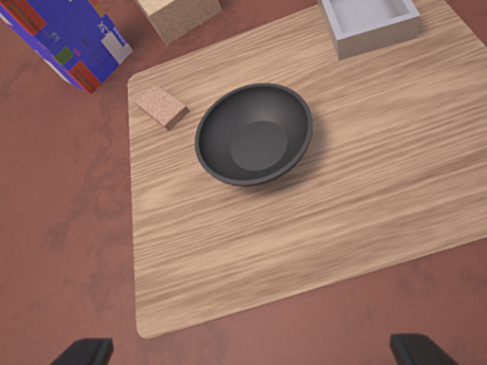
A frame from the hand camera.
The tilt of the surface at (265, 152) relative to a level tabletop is 0 degrees.
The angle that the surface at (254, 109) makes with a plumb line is 53 degrees.
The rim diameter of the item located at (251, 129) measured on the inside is 90 mm.
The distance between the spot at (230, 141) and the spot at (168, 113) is 73 mm.
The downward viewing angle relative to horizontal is 58 degrees.
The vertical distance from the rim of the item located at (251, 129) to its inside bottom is 22 mm.
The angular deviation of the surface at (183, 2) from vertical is 1 degree.
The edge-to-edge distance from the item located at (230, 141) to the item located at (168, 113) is 40 mm.
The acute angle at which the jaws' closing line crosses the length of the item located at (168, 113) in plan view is 45 degrees.
